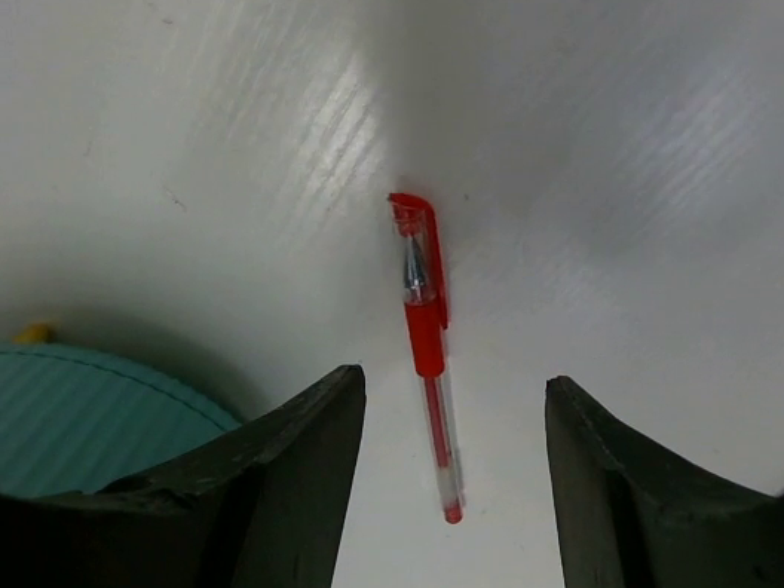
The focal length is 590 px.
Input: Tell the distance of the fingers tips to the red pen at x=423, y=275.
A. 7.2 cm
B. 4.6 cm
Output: B
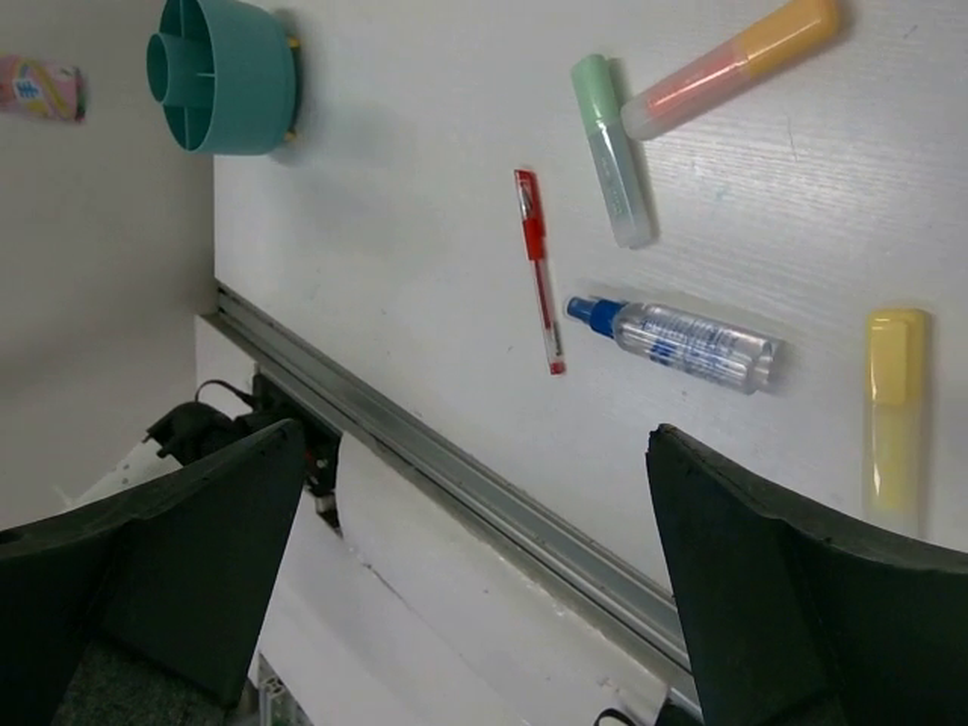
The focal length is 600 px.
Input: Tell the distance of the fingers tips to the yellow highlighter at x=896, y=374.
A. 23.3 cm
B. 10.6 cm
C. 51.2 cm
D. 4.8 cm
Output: A
